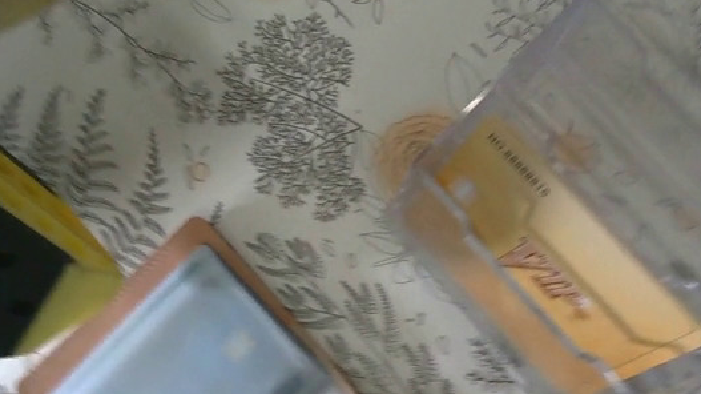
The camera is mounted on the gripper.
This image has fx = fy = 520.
How long is the tan credit card located at (621,317) in actual size? -> 9.1 cm
